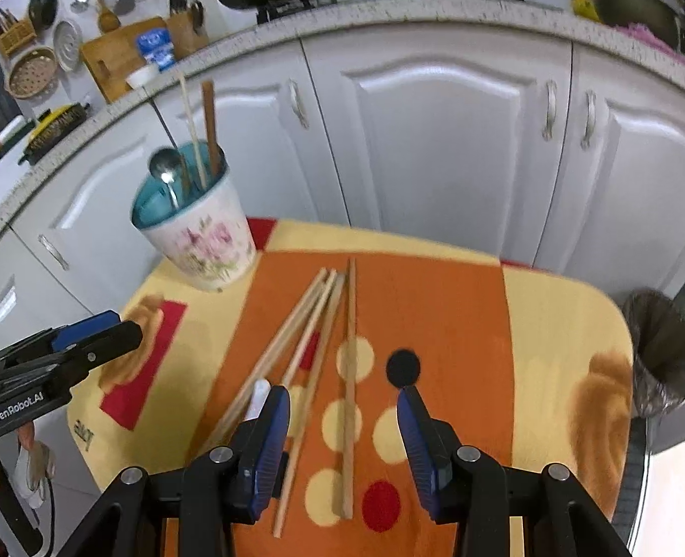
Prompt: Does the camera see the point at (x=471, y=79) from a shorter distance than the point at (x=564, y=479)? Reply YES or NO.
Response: NO.

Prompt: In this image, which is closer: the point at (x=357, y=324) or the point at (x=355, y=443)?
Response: The point at (x=355, y=443).

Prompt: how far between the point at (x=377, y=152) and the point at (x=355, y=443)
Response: About 52.6 cm.

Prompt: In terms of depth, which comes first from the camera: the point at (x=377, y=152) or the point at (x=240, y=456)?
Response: The point at (x=240, y=456).

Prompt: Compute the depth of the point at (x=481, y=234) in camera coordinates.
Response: About 62.3 cm.

